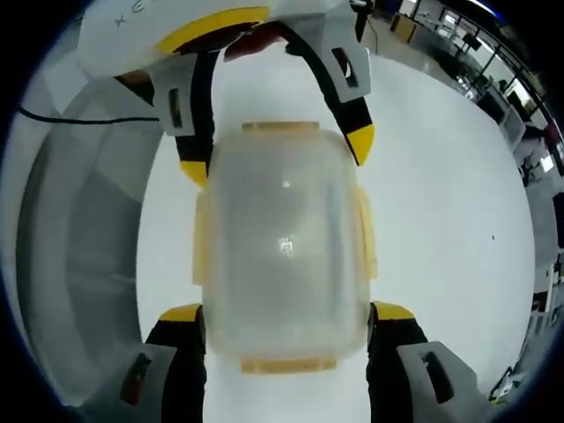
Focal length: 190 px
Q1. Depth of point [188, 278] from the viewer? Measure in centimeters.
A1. Approx. 17.1 cm.

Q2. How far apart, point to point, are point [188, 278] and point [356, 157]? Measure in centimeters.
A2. Approx. 19.3 cm.

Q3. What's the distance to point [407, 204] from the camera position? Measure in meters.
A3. Approx. 0.196 m.

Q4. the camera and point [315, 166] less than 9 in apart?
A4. Yes.

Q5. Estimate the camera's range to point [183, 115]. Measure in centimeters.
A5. Approx. 8.6 cm.

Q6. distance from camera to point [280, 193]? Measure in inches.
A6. Approx. 5.6 in.

